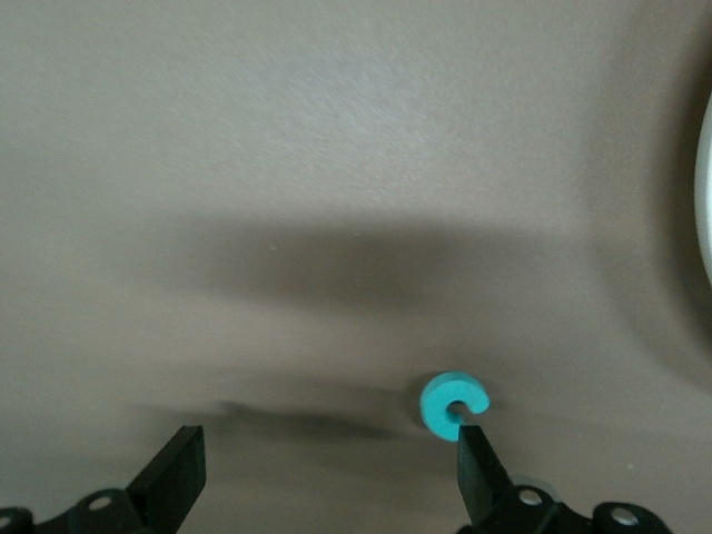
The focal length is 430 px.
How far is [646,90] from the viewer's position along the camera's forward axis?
0.484ft

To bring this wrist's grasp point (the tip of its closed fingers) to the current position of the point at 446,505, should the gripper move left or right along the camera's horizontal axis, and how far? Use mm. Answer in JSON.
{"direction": "right", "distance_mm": 47}

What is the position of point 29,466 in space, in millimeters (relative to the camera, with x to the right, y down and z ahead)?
(-136, 80, 177)

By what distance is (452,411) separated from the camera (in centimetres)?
16.7

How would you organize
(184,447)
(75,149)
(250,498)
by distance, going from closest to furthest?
1. (184,447)
2. (75,149)
3. (250,498)

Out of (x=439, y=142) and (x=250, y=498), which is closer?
(x=439, y=142)

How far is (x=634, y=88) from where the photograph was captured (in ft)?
0.484

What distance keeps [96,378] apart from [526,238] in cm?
17.5

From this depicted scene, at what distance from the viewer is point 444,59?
147 mm

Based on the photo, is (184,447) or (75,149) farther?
(75,149)

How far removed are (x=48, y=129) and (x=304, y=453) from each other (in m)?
0.154

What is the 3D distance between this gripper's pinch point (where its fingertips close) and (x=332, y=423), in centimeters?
0.8

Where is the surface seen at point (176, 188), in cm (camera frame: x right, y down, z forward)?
(-6.6, -3.0, 15.5)

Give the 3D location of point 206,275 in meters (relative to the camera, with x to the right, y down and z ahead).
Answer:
(-0.057, 0.001, 0.161)

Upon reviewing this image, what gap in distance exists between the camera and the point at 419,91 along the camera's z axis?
0.488 ft

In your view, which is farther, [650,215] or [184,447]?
[650,215]

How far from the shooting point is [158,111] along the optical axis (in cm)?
15.1

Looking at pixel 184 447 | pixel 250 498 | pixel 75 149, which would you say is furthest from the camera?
pixel 250 498

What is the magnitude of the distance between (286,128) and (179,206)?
0.048 metres

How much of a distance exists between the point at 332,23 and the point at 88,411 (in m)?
0.174

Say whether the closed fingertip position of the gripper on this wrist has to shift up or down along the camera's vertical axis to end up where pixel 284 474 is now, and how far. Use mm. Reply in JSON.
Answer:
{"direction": "down", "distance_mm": 21}

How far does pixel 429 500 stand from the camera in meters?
0.178

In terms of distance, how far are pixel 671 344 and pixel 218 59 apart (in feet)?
0.647

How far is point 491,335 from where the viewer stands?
0.164 metres

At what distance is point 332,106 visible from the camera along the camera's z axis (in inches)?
5.90

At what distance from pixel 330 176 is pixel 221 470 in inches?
4.98

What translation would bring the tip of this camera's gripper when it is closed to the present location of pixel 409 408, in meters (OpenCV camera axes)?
(0.030, -0.008, 0.006)
